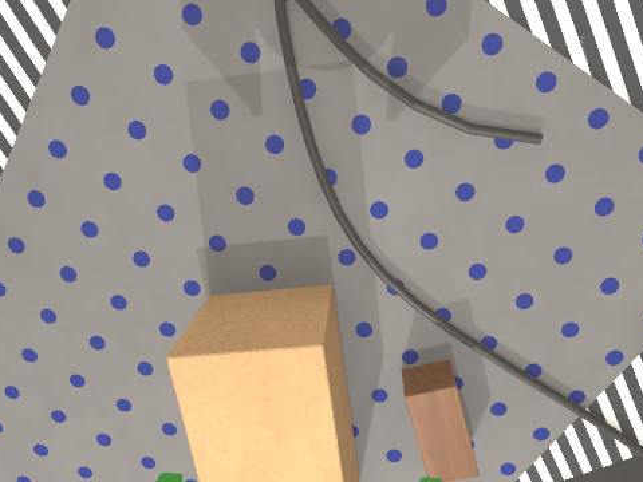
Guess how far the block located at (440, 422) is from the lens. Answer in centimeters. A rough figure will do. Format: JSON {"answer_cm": 31}
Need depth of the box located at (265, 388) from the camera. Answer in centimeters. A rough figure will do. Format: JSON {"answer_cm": 26}
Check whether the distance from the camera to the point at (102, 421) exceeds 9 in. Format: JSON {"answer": true}
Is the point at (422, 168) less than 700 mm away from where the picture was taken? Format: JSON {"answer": true}
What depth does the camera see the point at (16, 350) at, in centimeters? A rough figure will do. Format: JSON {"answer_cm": 36}
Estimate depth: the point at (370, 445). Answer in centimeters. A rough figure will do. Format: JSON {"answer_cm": 36}
